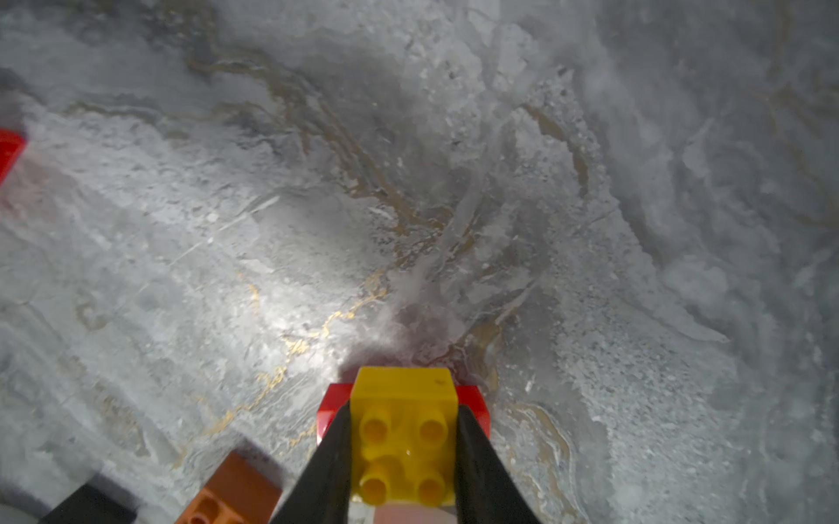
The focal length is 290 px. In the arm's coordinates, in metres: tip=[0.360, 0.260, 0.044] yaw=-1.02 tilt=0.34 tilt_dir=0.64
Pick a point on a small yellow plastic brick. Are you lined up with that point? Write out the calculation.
Small yellow plastic brick: pixel (403, 401)
Where the gripper would land: (408, 423)
Offset right in the image ≈ -0.001 m
Offset up in the image ≈ 0.014 m
Image right, in the arm's axes = (cos(yaw), sin(yaw)) = (cos(-1.02), sin(-1.02)) = (0.523, -0.852)
Image up, in the arm's axes = (-sin(yaw), cos(yaw)) = (0.852, 0.523)
Move = offset right · image right + offset up · image up = -0.001 · (0.523, -0.852) + 0.014 · (0.852, 0.523) = (0.011, 0.008) m
New position = tip + move = (0.360, 0.260) + (0.011, 0.008) = (0.371, 0.268) m
Length of the move = √(0.011² + 0.008²) = 0.014 m
Lined up (within 0.02 m)? 0.014 < 0.02, so yes
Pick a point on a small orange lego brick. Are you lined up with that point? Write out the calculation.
Small orange lego brick: pixel (237, 497)
Where the gripper would land: (408, 423)
Offset right in the image ≈ -0.076 m
Offset up in the image ≈ -0.051 m
Image right, in the arm's axes = (cos(yaw), sin(yaw)) = (cos(-1.02), sin(-1.02)) = (0.523, -0.852)
Image up, in the arm's axes = (-sin(yaw), cos(yaw)) = (0.852, 0.523)
Move = offset right · image right + offset up · image up = -0.076 · (0.523, -0.852) + (-0.051) · (0.852, 0.523) = (-0.083, 0.038) m
New position = tip + move = (0.360, 0.260) + (-0.083, 0.038) = (0.277, 0.298) m
Length of the move = √((-0.083)² + 0.038²) = 0.091 m
Lined up (within 0.02 m)? 0.091 ≥ 0.02, so no
